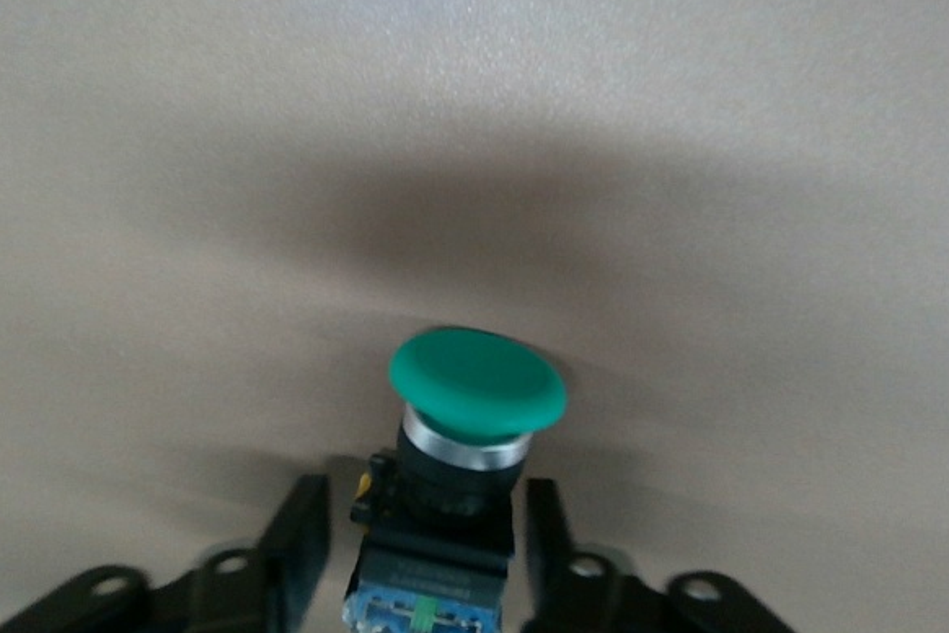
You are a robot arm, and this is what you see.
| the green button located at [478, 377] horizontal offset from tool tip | 0.012 meters to the right |
